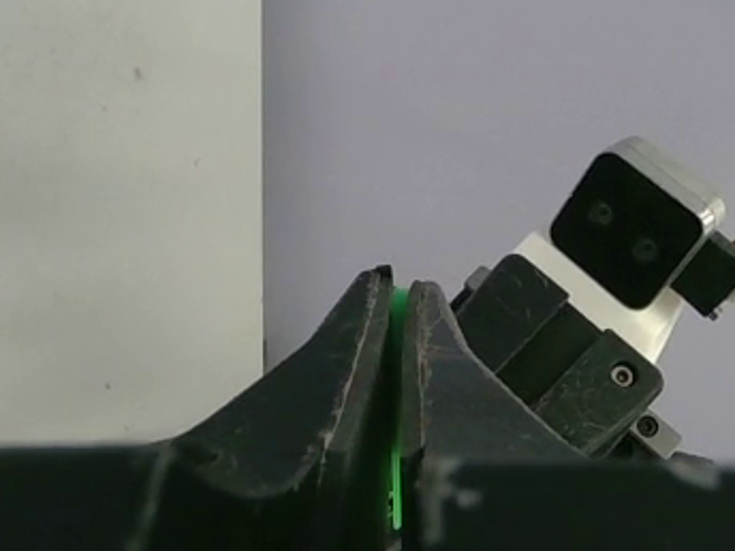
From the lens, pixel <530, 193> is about thirty-two inches away.
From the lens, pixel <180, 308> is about thirty-one inches away.
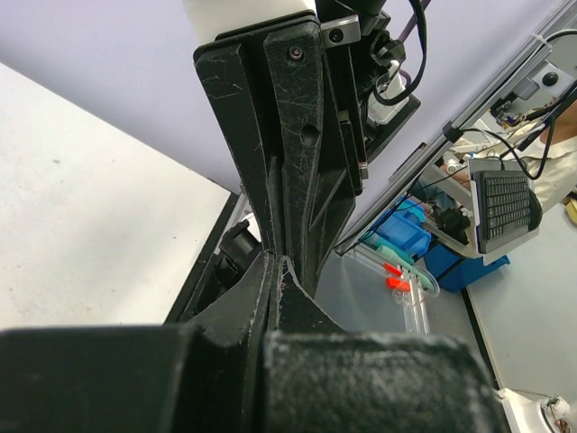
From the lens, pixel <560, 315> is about eighty-six inches away.
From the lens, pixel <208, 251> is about twenty-eight inches away.
